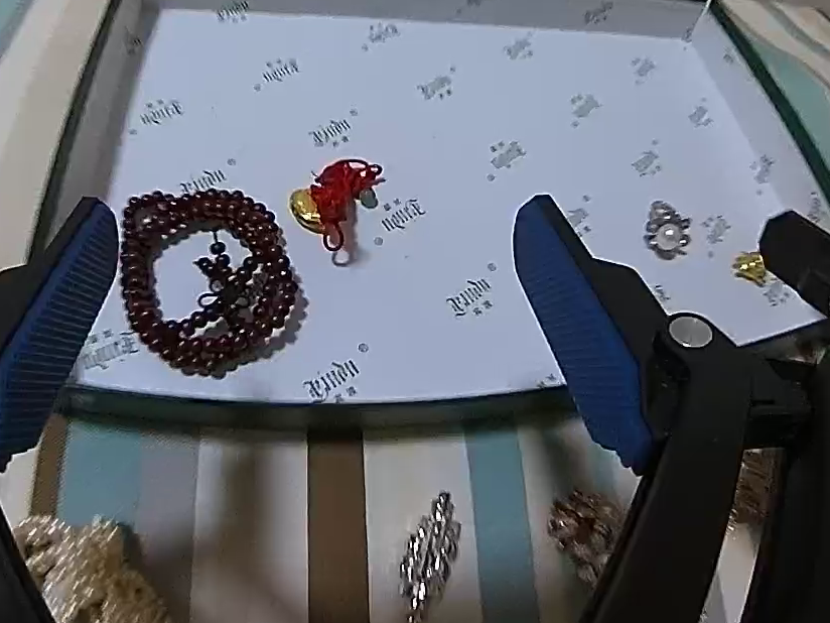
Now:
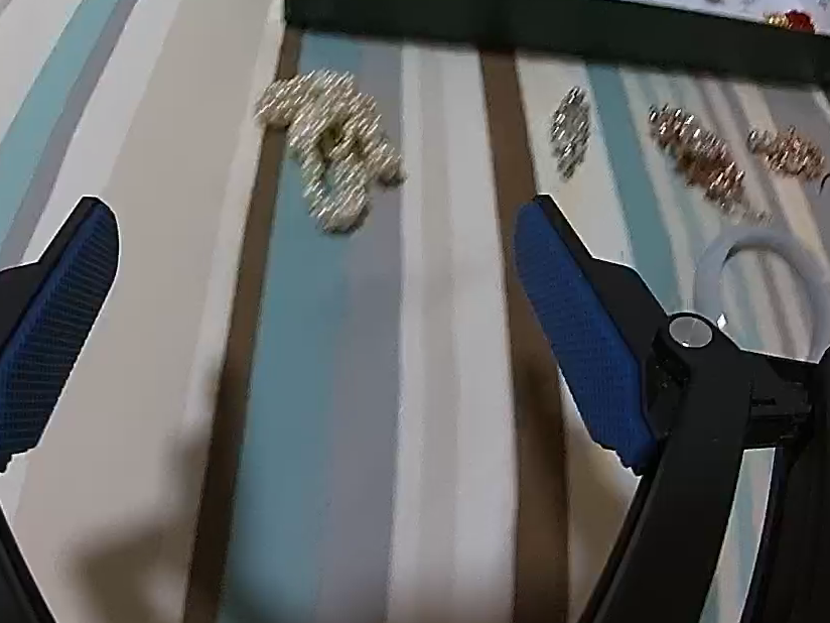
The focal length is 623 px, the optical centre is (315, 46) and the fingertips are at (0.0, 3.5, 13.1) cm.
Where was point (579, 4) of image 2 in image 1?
[456, 406]
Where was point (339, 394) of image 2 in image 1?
out of view
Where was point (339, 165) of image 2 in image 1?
out of view
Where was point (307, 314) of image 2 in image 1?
out of view
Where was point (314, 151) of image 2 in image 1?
out of view
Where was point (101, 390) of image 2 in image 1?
out of view
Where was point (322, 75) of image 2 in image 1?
[81, 528]
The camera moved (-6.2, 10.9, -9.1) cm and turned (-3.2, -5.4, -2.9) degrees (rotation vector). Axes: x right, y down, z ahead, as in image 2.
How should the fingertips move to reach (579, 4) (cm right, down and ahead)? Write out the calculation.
Match in image 1: (456, 406)
Lens distortion: too large to triangulate
Estimated depth ≈ 23.9 cm
Right of the camera ≈ 10.9 cm
Down from the camera ≈ -1.7 cm
From the fingertips = (right, down, depth) − fingertips = (10.9, -1.7, 23.9) − (0.0, 3.5, 13.1) = (10.9, -5.2, 10.8) cm
Between the fingers? no
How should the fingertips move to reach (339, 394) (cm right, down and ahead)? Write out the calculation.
Match in image 1: out of view, so can't triangulate
Estimated depth ≈ 15.1 cm
Right of the camera ≈ 0.7 cm
Down from the camera ≈ 9.5 cm
From the fingertips = (right, down, depth) − fingertips = (0.7, 9.5, 15.1) − (0.0, 3.5, 13.1) = (0.7, 6.0, 2.0) cm
Between the fingers? no
